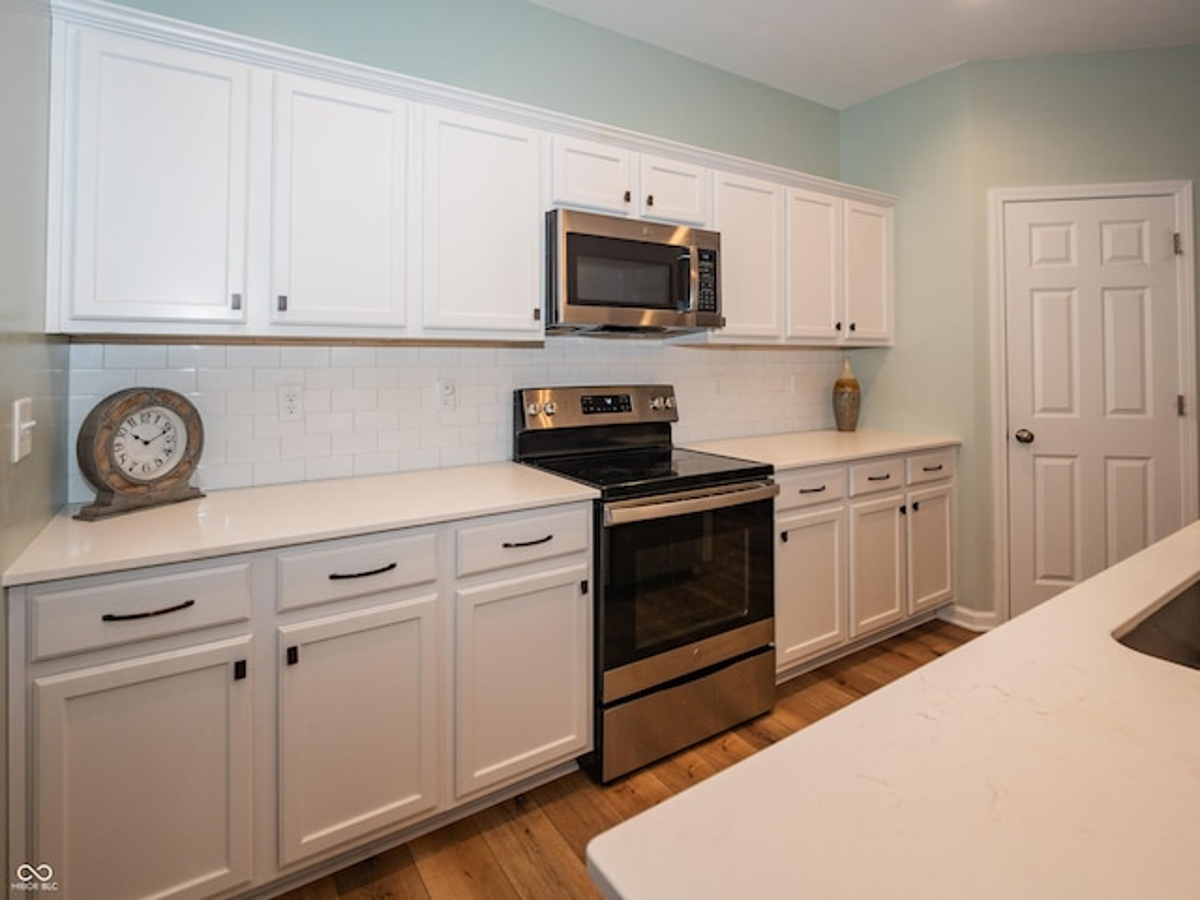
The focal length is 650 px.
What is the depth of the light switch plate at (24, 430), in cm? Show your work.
Edge pixels: (24, 397), (22, 459)
True span ~ 12.9 cm
Span in pixels = sqrt((24 - 22)**2 + (459 - 397)**2) = 62 px
Depth = focal length * true span / span in pixels = 650 * 12.9 / 62 = 135.2 cm
